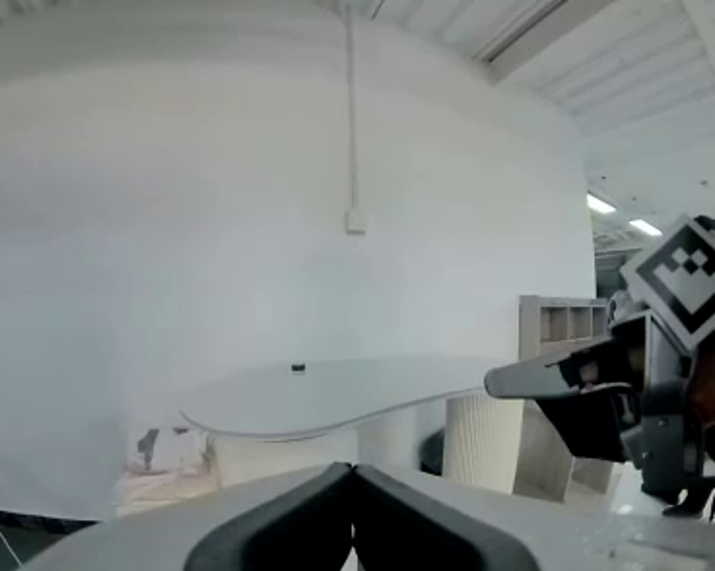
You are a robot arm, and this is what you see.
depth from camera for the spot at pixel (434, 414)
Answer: 4.3ft
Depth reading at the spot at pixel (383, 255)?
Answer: 4.2ft
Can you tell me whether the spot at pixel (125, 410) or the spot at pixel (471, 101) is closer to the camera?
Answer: the spot at pixel (125, 410)
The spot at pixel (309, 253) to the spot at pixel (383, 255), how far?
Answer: 1.1ft
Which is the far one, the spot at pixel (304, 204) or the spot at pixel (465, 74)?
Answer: the spot at pixel (465, 74)
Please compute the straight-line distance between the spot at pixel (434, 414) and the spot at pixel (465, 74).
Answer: 6.6ft
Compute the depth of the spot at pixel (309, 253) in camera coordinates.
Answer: 3.8ft
